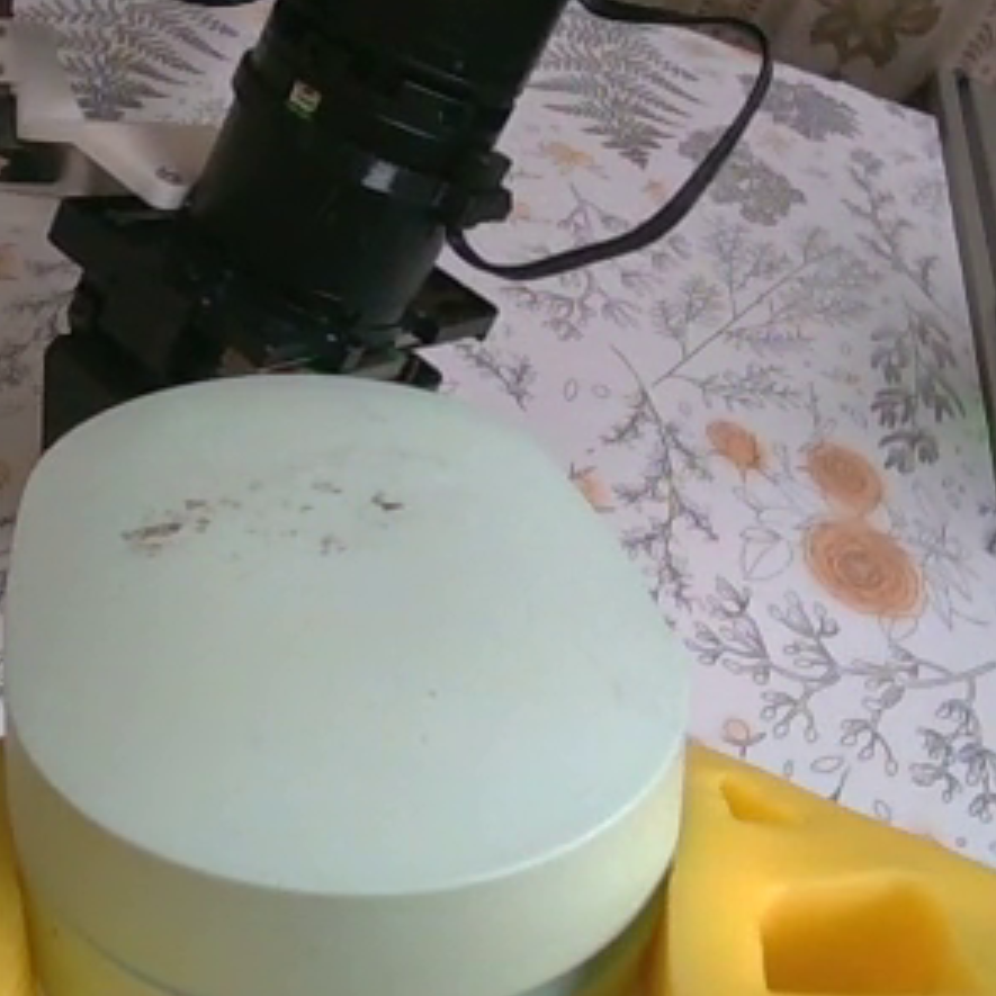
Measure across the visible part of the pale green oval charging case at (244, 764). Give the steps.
Physical size ≈ 3.4 cm
Edge pixels: (8, 764), (680, 764)
Apparent size = 680 - 8 = 672 px
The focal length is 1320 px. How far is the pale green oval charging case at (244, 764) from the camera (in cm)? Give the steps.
Distance = focal length · physical size / apparent size = 1320 · 3.4 / 672 = 6.7 cm
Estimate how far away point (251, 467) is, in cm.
8.5
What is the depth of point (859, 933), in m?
0.069
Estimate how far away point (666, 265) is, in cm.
51.4
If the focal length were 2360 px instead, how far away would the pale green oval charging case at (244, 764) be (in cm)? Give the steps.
Distance = focal length · physical size / apparent size = 2360 · 3.4 / 672 = 11.9 cm
